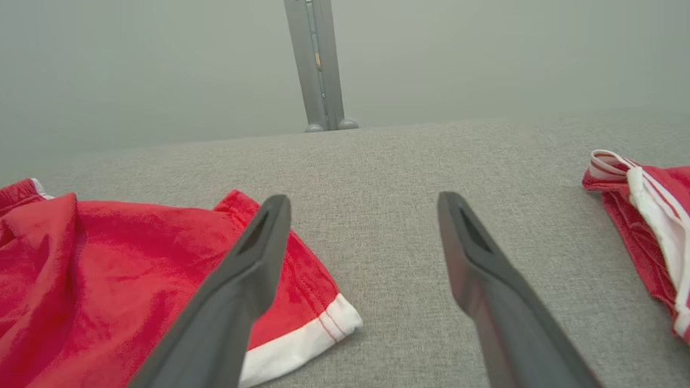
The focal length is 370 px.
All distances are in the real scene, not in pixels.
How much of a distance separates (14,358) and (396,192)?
24.1cm

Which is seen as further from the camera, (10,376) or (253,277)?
(10,376)

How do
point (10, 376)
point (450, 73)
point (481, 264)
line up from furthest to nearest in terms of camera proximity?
point (450, 73) > point (10, 376) > point (481, 264)

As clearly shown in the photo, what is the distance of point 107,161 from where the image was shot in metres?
0.41

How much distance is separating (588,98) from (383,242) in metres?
0.67

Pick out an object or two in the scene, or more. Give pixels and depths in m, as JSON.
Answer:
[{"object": "grey metal post", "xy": [313, 17], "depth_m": 0.628}]

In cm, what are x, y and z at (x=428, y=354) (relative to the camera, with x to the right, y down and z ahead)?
(4.1, 7.8, 18.7)

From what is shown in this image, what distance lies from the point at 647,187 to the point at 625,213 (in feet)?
0.08

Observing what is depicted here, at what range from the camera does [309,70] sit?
68.0 cm

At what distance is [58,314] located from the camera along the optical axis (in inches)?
7.63

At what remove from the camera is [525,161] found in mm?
316

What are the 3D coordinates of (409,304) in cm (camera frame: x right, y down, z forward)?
(3.5, 6.1, 20.9)

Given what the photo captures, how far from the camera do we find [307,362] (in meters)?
0.19

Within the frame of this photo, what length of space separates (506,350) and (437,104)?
2.274 feet

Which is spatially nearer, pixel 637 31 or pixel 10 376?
pixel 10 376

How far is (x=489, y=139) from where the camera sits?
14.18 inches

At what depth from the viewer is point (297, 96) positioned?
2.324 feet

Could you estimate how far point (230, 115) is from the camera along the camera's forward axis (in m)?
0.73
